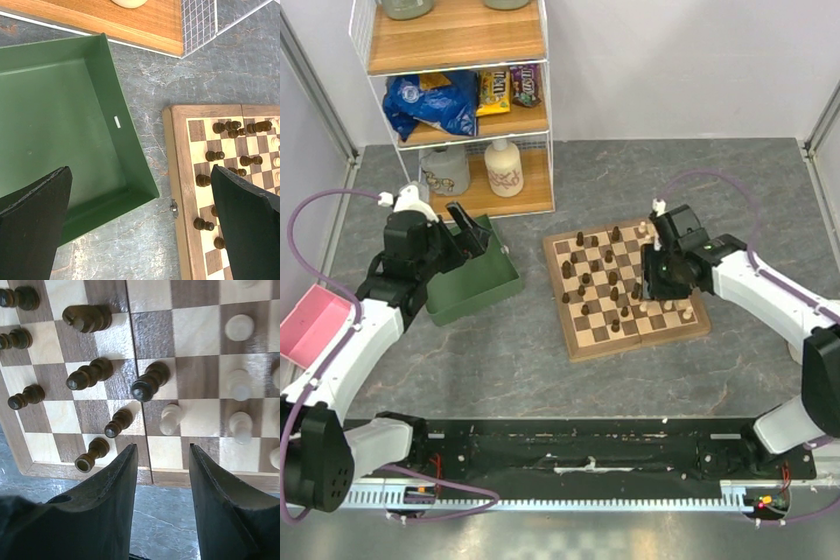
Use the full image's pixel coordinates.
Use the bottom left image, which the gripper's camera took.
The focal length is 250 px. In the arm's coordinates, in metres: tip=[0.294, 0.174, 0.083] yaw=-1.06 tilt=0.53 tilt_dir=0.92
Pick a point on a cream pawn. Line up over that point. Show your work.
Cream pawn: pixel (171, 419)
Spot straight below the gripper: (173, 429)
Error right in the picture ≈ -0.002 m
Error up in the picture ≈ 0.007 m
Picture right, in the arm's axes = (cos(yaw), sin(yaw)) = (cos(-1.06), sin(-1.06)) = (0.489, -0.872)
Picture up, in the arm's axes = (-sin(yaw), cos(yaw)) = (0.872, 0.489)
Move = error right × picture right + error up × picture up = -0.002 × (0.489, -0.872) + 0.007 × (0.872, 0.489) = (0.005, 0.005) m
New position = tip + move = (0.294, 0.174) + (0.005, 0.005) = (0.299, 0.179) m
Length of the move = √(0.005² + 0.005²) = 0.007 m
Lined up before the move (within 0.02 m)? 0.007 < 0.02, so yes
